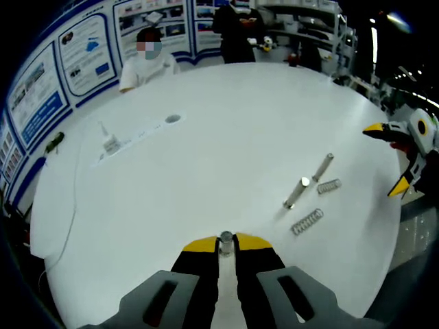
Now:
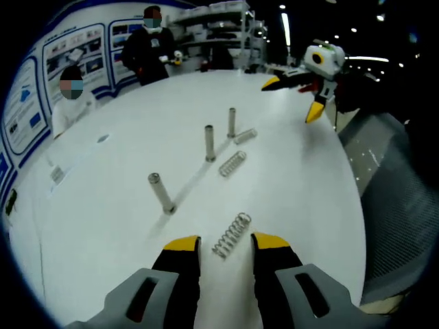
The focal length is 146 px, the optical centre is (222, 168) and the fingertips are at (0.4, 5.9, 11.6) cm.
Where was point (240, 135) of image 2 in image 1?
[325, 184]
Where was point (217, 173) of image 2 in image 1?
[289, 228]
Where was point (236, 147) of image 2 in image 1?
[317, 197]
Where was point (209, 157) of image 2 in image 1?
[288, 203]
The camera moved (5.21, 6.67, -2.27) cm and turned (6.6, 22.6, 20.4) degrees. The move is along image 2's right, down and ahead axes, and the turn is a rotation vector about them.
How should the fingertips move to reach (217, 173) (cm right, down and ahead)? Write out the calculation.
In image 1: (289, 228)
Lens distortion: too large to triangulate
Estimated depth ~ 21.0 cm
Right of the camera = (x - centre x) * depth / focal length = (217 - 222) * 21.0 / 146 = -0.7 cm
Down from the camera = (y - centre y) * depth / focal length = (173 - 168) * 21.0 / 146 = 0.7 cm
Offset = (right, down, depth) - fingertips = (-0.7, 0.7, 21.0) - (0.4, 5.9, 11.6) = (-1.1, -5.2, 9.4) cm
If I closed now, would that point be between the fingertips? no
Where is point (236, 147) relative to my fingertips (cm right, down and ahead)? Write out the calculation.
In image 1: (317, 197)
Lens distortion: large, but it has little effect on this depth
Corrected for the turn = (317, 197) rotated by (-6.6, -22.6, -20.4) degrees = (257, 188)
Disparity in y = 188 - 147 = 41 px
Pixels from centre = 188 - 168 = 20 px
Depth = (focal length * move down - pixels from centre * move ahead) / disparity = (146 * 6.67 - 20 * (-2.27)) / 41 = (973.82 - (-45.4)) / 41 = 1019.22 / 41 = 24.9 cm
Right of the camera = (x - centre x) * depth / focal length = (236 - 222) * 24.9 / 146 = 2.4 cm
Down from the camera = (y - centre y) * depth / focal length = (147 - 168) * 24.9 / 146 = -3.6 cm
Offset = (right, down, depth) - fingertips = (2.4, -3.6, 24.9) - (0.4, 5.9, 11.6) = (2.0, -9.5, 13.3) cm
If I closed now, would that point be between the fingertips? no
